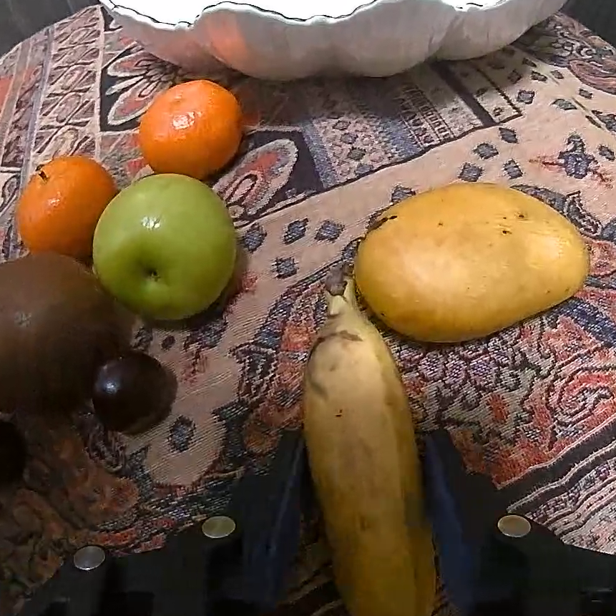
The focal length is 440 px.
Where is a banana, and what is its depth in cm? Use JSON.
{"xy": [358, 421], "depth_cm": 10.7}
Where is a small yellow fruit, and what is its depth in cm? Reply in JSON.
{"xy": [458, 262], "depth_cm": 11.5}
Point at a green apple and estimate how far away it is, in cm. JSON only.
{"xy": [164, 236], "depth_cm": 11.6}
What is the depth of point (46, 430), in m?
0.128
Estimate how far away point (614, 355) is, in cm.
13.7
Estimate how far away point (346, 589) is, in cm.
10.0
